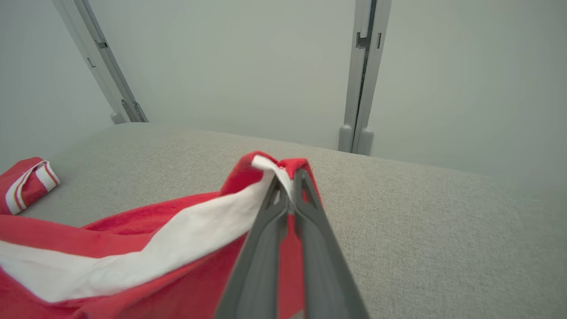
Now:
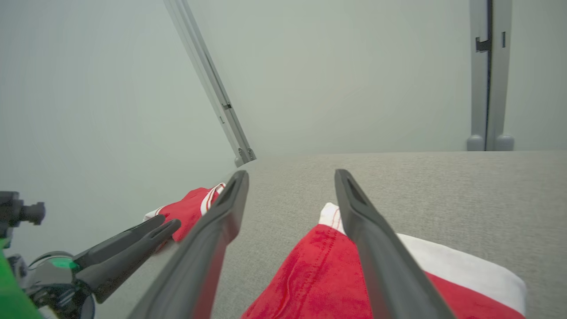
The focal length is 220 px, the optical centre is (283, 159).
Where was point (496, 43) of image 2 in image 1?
[372, 43]
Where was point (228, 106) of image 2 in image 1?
[104, 45]
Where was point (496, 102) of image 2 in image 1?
[365, 98]
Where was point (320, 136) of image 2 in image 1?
[215, 102]
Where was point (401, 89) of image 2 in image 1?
[291, 69]
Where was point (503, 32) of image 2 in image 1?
[379, 33]
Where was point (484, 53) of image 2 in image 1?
[363, 49]
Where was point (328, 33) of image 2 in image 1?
out of view
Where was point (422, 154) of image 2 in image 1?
[275, 148]
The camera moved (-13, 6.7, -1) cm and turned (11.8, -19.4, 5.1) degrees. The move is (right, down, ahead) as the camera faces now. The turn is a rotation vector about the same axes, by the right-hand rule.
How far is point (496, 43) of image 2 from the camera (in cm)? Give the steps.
In image 1: (372, 43)
Lens distortion: too large to triangulate
Depth: about 49.6 cm
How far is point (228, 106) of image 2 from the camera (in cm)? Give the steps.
In image 1: (104, 45)
Lens distortion: too large to triangulate
Depth: about 113.3 cm
